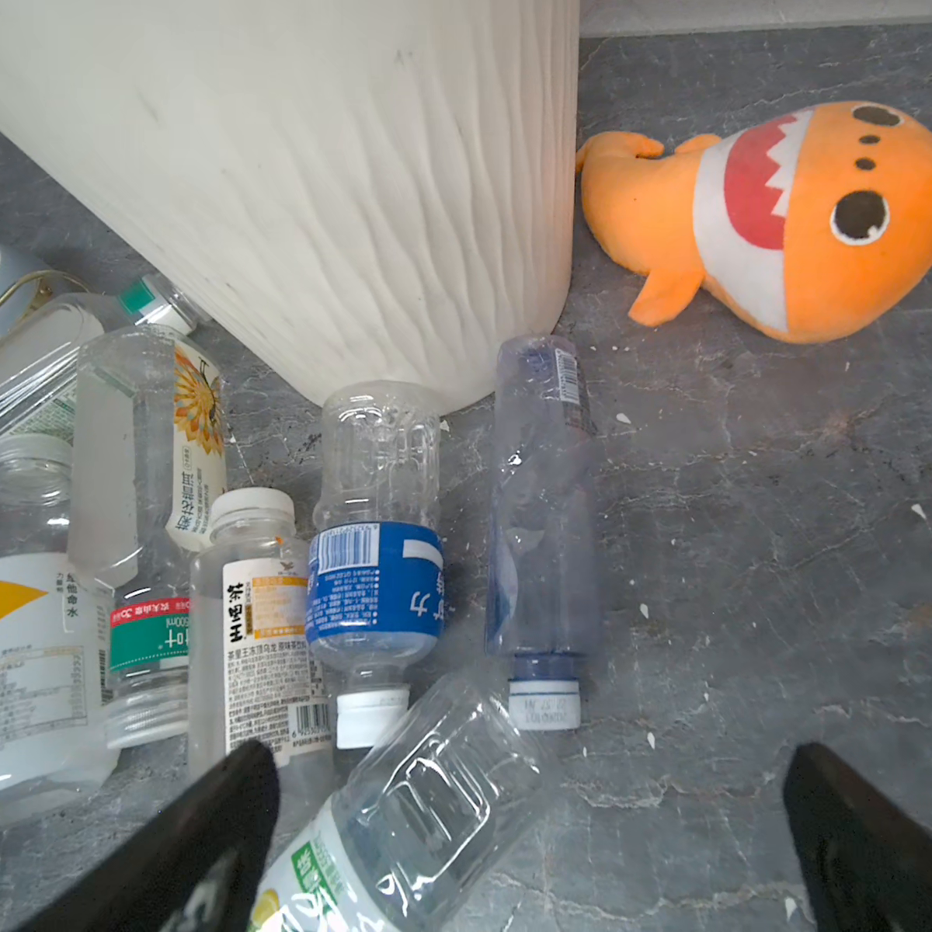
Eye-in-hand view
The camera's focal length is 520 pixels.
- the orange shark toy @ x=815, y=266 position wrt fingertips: right 5 inches, up 2 inches, forward 8 inches
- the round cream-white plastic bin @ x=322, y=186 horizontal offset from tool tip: left 3 inches
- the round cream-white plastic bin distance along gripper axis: 5 inches
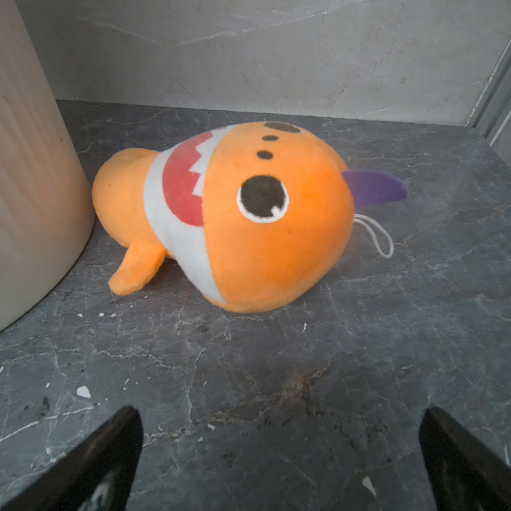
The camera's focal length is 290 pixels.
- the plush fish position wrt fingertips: left 1 inch, up 2 inches, forward 3 inches
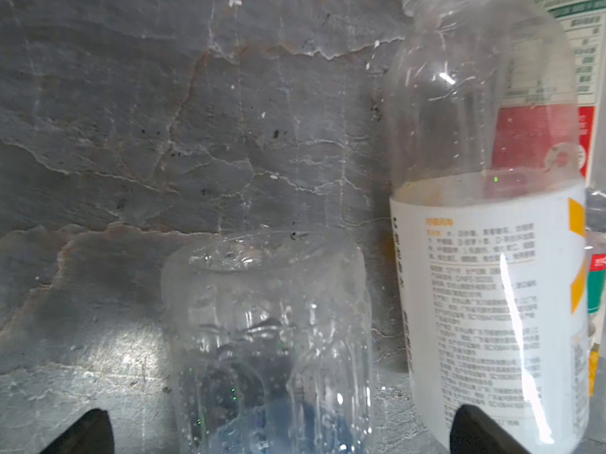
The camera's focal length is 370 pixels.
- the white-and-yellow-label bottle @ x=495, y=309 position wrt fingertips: right 3 inches, up 0 inches, forward 1 inch
